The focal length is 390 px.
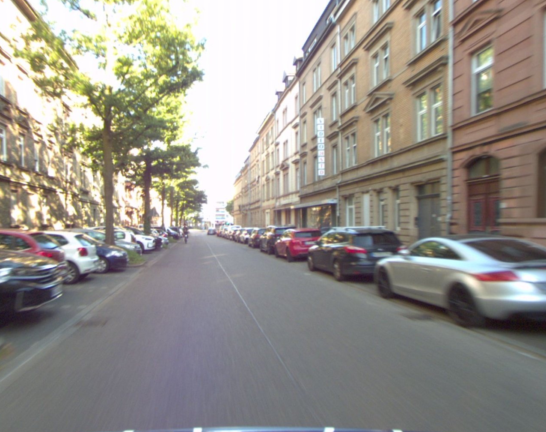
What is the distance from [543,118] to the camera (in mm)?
12224

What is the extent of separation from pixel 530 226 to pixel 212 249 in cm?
1751

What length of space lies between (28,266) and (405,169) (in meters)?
15.9

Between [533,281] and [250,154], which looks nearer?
[533,281]

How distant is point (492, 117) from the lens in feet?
45.5

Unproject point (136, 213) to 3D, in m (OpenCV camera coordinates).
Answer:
(-23.13, -0.50, 62.34)

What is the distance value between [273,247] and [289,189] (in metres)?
19.9

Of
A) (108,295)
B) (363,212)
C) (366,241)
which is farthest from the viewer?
(363,212)

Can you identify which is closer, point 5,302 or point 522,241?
point 5,302

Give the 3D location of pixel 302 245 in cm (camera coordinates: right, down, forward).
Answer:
(108, 126, 1697)

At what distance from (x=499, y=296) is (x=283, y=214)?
38.5 m

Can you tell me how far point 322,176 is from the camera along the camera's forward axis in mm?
31284

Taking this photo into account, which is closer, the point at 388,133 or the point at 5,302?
the point at 5,302

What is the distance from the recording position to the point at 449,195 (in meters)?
15.9

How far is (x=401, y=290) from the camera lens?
8124 millimetres

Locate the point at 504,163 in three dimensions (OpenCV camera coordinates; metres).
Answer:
(6.78, -1.53, 13.47)

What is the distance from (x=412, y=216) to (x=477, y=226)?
3.20 meters

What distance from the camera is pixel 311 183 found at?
33.3 meters

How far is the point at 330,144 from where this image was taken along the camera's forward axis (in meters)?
28.9

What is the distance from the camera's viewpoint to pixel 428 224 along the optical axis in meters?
17.6

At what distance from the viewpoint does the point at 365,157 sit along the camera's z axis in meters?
23.4

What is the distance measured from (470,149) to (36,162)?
950 inches

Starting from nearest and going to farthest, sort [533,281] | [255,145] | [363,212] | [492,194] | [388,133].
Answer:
[533,281], [492,194], [388,133], [363,212], [255,145]
